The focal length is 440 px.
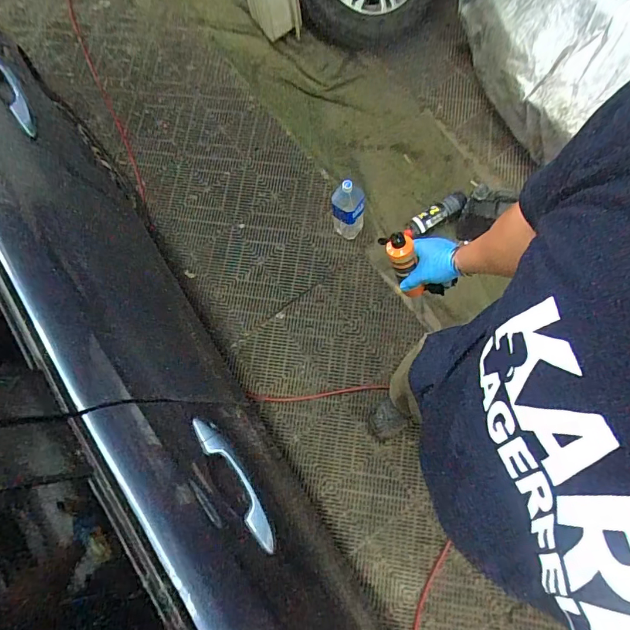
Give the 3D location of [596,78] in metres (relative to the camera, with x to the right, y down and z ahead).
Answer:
(0.791, -0.666, 1.236)

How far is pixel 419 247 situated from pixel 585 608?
2.201 feet

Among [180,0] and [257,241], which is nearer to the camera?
[257,241]

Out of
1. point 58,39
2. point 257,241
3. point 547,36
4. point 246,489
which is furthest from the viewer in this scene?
point 58,39

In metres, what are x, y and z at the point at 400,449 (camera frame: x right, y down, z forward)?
(0.291, 0.458, 1.496)

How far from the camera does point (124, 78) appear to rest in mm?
2000

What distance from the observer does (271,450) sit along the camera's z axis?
4.940 ft

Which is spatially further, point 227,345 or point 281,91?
point 281,91

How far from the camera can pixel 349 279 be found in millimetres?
1690

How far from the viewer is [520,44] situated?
138.4 centimetres

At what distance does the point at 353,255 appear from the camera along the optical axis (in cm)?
170.8

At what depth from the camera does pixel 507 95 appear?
153.1 cm

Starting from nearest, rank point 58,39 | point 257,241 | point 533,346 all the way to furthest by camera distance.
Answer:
point 533,346
point 257,241
point 58,39

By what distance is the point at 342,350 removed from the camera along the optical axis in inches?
63.84

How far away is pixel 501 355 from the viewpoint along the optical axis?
1.122 ft

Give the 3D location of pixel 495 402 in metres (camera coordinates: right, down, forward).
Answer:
(0.144, 0.069, 0.349)

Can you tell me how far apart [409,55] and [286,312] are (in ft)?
4.248

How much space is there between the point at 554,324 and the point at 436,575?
1418 mm

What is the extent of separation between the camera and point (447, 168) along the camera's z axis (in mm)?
1789

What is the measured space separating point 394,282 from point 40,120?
1329mm

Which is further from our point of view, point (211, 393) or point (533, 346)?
point (211, 393)

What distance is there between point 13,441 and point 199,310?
1.148 m

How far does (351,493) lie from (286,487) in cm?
21.9
